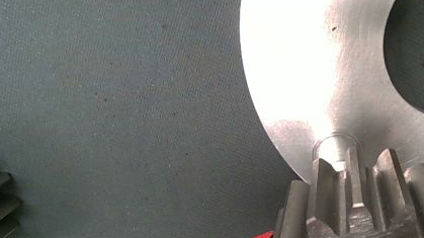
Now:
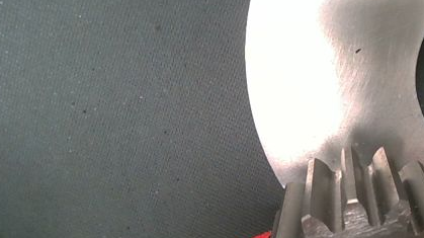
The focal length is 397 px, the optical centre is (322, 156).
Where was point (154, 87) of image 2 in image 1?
[163, 75]
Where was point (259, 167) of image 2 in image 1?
[255, 139]
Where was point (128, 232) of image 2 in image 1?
[147, 202]
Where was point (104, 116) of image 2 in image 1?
[122, 103]
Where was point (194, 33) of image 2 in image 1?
[194, 28]
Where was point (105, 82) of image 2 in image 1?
[122, 73]
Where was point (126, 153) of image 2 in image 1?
[143, 133]
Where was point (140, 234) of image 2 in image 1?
[157, 203]
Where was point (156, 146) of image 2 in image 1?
[167, 125]
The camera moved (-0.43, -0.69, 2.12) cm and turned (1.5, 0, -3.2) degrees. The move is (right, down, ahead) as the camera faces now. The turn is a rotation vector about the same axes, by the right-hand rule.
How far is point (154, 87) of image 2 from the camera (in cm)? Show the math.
In image 1: (163, 75)
Lens distortion: small
Corrected for the turn = (163, 75) rotated by (-1.5, 0, 3.2) degrees = (168, 77)
Shift in x = 168 − 154 = 14 px
Pixels from centre = 168 − 322 = -154 px
Depth = (focal length × move right − pixels from centre × move ahead) / shift = (397 × (-0.43) − (-154) × 2.12) / 14 = (-170.71 − (-326.48)) / 14 = 155.77 / 14 = 11.1 cm
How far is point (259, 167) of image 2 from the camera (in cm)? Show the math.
In image 1: (255, 139)
Lens distortion: small
Corrected for the turn = (255, 139) rotated by (-1.5, 0, 3.2) degrees = (256, 146)
Shift in y = 146 − 167 = -21 px
Pixels from centre = 146 − 156 = -10 px
Depth = (focal length × move down − pixels from centre × move ahead) / shift = (397 × (-0.69) − (-10) × 2.12) / (-21) = (-273.93 − (-21.2)) / (-21) = -252.73 / (-21) = 12.0 cm
